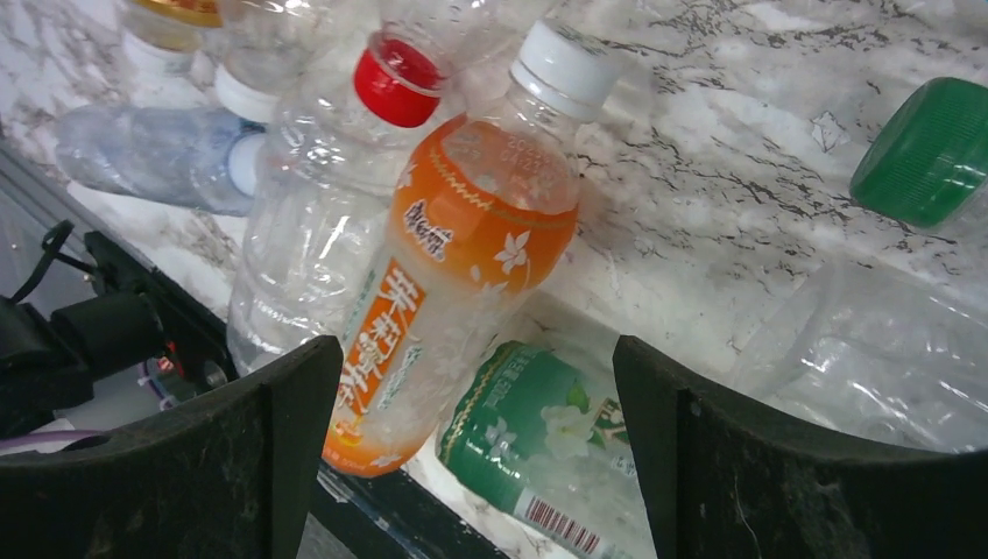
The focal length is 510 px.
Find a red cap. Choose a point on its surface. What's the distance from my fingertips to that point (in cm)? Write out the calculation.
Where the fingertips would meet: at (474, 345), depth: about 14.9 cm
Red cap: at (402, 104), depth: about 17.9 cm
Ahead = object depth - fingertip depth = 17.9 - 14.9 = 3.0 cm
Right of the fingertips: about -2.7 cm
Down from the fingertips: about -8.2 cm
Straight-line distance = sqrt(ahead^2 + right^2 + down^2) = sqrt(3.0^2 + (-2.7)^2 + (-8.2)^2) = 9.1 cm
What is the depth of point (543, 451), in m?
0.179
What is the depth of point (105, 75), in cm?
35.0
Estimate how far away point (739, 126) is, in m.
0.163
